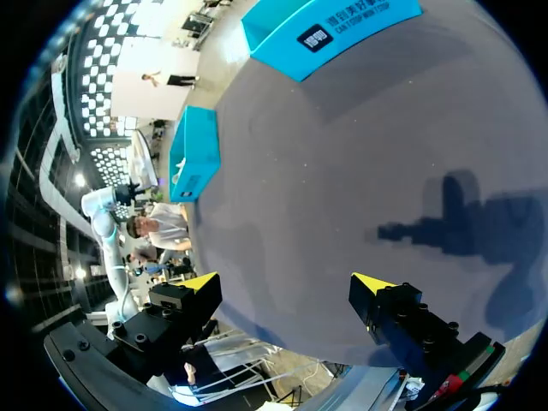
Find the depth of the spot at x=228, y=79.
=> Estimated at 238.8 centimeters.
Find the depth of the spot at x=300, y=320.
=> Estimated at 37.7 centimeters.
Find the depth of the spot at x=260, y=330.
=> Estimated at 50.4 centimeters.
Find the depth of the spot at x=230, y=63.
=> Estimated at 236.7 centimeters.
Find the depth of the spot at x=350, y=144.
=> Estimated at 27.7 centimeters.
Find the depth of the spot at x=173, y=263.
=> Estimated at 337.6 centimeters.
